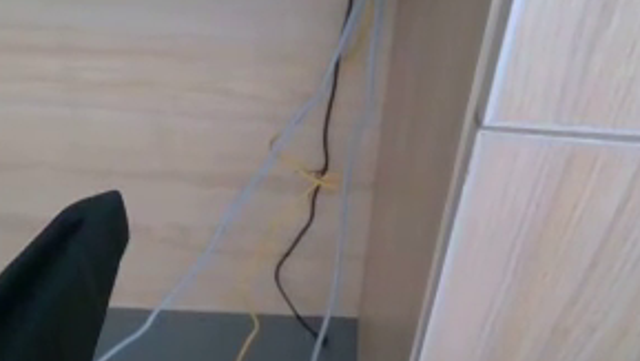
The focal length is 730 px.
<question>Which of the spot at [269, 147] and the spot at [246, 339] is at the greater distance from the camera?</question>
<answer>the spot at [246, 339]</answer>
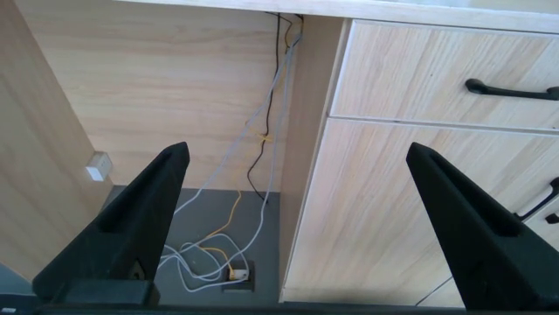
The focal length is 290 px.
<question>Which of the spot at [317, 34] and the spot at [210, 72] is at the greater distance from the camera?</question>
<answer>the spot at [210, 72]</answer>
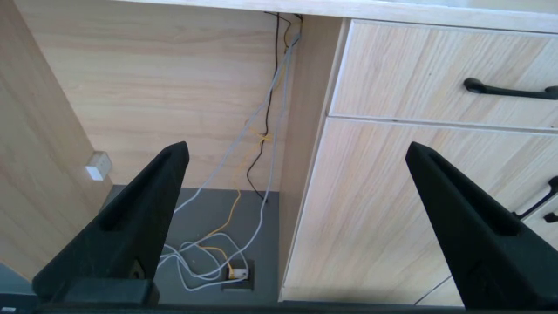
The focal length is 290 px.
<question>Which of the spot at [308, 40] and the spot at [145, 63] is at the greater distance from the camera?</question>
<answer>the spot at [145, 63]</answer>
